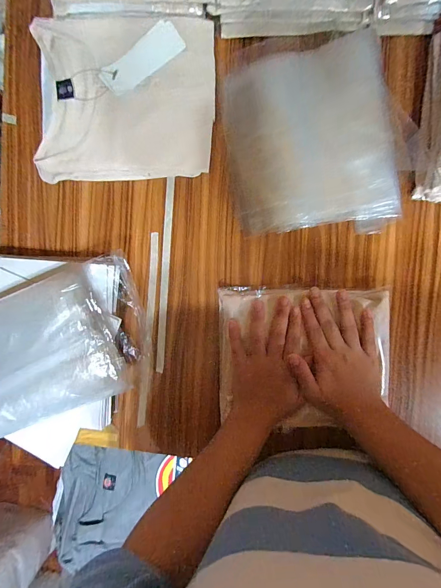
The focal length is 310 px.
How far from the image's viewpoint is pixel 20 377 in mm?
414

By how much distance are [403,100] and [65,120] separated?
481 mm

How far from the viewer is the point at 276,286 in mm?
477

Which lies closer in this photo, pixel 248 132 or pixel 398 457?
pixel 398 457

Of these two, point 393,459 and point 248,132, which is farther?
point 248,132

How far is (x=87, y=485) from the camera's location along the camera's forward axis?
0.782m

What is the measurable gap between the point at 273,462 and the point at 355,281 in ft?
0.942

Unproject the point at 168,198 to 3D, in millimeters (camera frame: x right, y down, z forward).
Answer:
(-82, -151, 486)

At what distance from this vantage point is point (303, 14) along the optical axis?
41.4cm

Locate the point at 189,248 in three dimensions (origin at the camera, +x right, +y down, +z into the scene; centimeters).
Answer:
(-4.9, -7.2, 48.7)

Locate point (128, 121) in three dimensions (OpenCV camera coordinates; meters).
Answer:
(-0.131, -0.245, 0.436)

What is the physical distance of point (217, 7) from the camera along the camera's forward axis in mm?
416

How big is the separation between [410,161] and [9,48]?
0.635 metres

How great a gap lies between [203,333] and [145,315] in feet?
0.323

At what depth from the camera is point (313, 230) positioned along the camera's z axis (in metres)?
0.463

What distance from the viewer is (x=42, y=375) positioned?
41.6cm

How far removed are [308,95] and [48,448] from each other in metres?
0.646

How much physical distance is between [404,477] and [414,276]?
266 mm

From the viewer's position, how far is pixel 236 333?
452 mm

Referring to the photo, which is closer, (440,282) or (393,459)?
(393,459)

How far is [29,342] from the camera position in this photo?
0.408 meters
